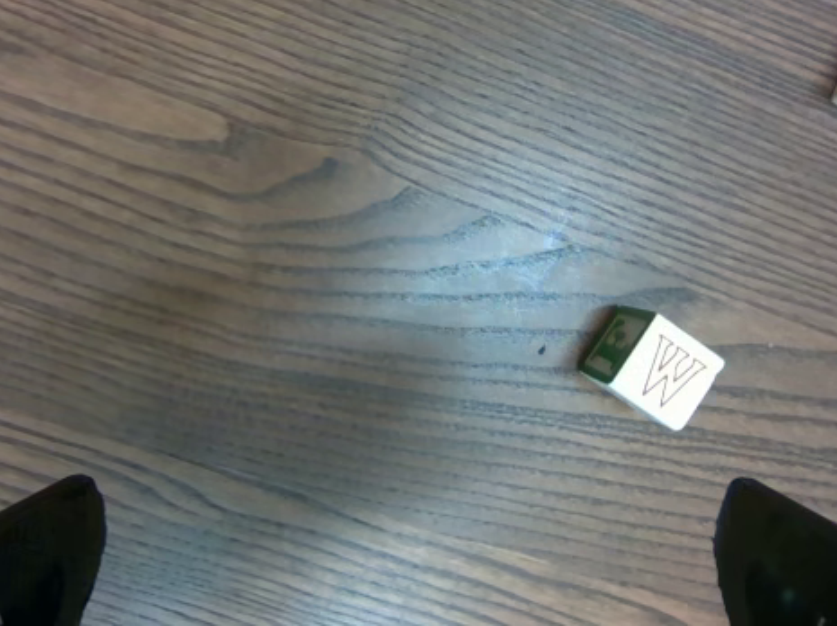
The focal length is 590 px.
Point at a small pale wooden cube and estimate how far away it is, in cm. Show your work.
Location: (654, 366)
Endpoints: (604, 333), (703, 398)
Span in the image = √((703 − 604)² + (398 − 333)²) = 118 px
Physical span ≈ 3.9 cm
Depth = focal length × physical span / span in the image = 590 × 3.9 / 118 = 19.5 cm
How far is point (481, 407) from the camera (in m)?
0.222
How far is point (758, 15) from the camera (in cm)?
22.2
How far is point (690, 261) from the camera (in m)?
0.226
